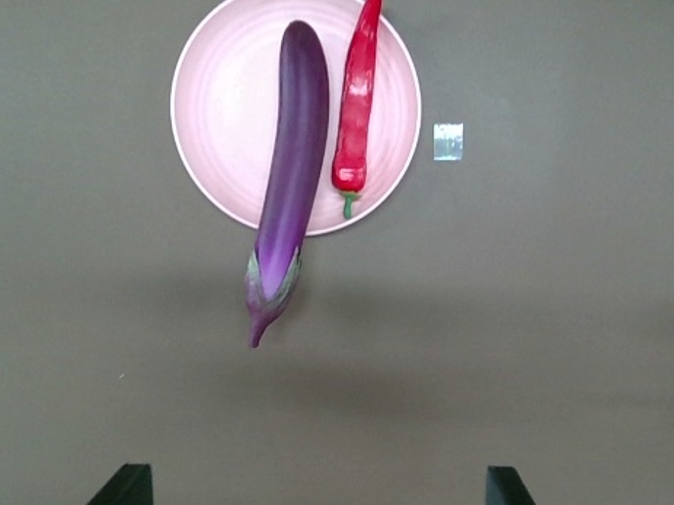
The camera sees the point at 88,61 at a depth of 47.5 centimetres.
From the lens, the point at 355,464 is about 50.0 centimetres away.
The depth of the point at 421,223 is 48.0 centimetres.
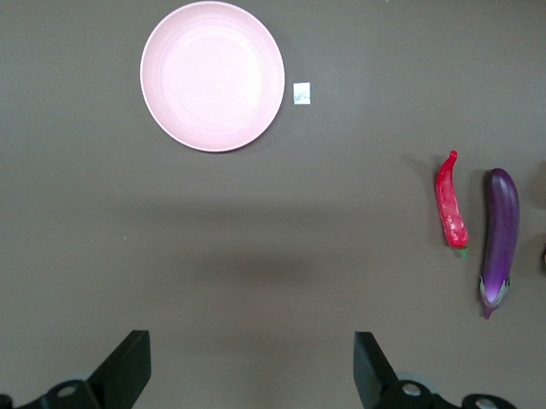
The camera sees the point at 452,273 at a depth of 56.6 centimetres.
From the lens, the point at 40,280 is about 54.5 centimetres away.
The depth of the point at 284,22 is 49.2 centimetres.
